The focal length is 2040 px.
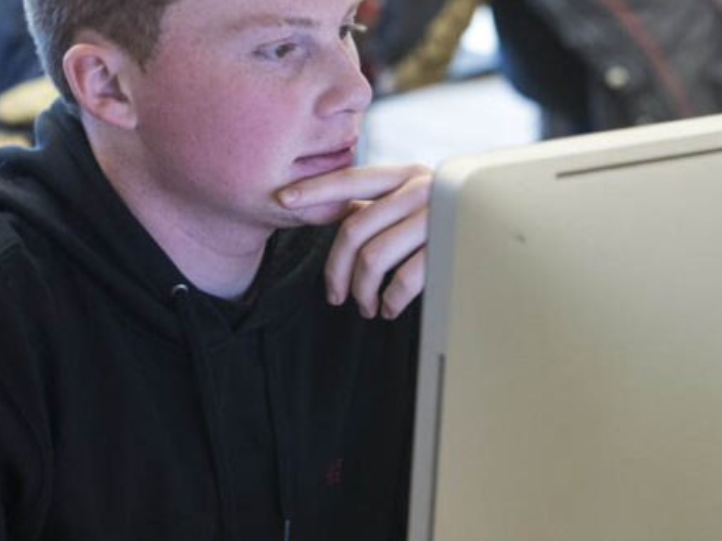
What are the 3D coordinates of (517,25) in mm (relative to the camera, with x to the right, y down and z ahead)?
(238, -375, 3115)

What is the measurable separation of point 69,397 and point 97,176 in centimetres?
14

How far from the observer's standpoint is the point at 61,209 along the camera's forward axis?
1.27 meters

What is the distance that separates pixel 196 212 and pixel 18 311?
14 cm

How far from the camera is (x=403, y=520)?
1.39 meters

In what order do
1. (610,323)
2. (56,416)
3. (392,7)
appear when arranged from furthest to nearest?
1. (392,7)
2. (56,416)
3. (610,323)

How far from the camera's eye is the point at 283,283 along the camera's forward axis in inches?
51.4

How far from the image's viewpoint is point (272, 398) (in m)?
1.30

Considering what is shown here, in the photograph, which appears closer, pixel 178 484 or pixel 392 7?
pixel 178 484

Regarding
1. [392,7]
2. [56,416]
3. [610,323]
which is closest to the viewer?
[610,323]

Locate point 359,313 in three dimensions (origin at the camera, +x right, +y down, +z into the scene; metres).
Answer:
(0.00, 0.03, 1.35)

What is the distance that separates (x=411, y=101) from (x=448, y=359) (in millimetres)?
4453

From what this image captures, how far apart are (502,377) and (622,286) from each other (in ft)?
0.22

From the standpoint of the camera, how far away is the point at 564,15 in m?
2.97

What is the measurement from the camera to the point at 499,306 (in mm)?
881

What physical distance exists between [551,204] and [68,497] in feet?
1.54

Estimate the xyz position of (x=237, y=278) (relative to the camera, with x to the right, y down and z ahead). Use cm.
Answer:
(-8, 0, 131)

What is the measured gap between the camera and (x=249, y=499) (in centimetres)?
130

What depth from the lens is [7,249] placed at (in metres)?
1.23

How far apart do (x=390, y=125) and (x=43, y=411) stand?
12.6ft

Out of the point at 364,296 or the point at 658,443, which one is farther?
the point at 364,296

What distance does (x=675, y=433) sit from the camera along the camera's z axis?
93 cm
